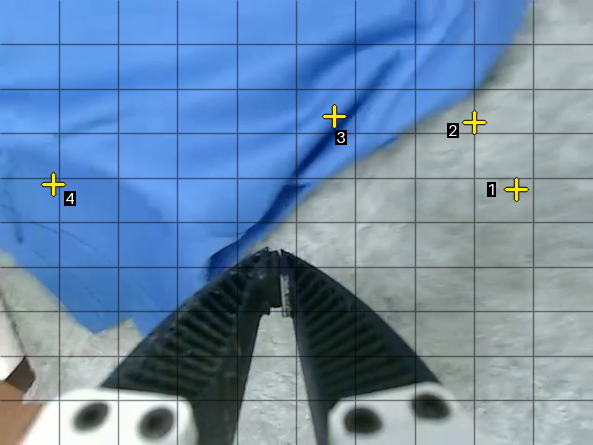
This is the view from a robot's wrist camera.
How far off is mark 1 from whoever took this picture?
6.0 in
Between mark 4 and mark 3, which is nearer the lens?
mark 3
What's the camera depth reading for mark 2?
5.6 in
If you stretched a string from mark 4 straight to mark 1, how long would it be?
7.4 in
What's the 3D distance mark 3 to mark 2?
1.8 in
